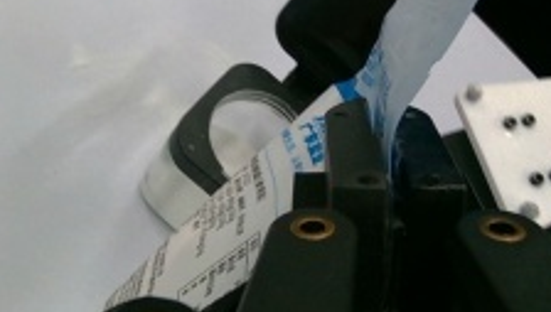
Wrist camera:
* **which farther the spot at pixel (229, 18) or the spot at pixel (79, 232):** spot at pixel (229, 18)
* **which farther the spot at pixel (170, 148) or the spot at pixel (303, 197):** spot at pixel (170, 148)
* **which farther the spot at pixel (38, 18) or the spot at pixel (321, 35):** spot at pixel (38, 18)
* **camera depth of the spot at pixel (129, 244) (centimetres):** 31
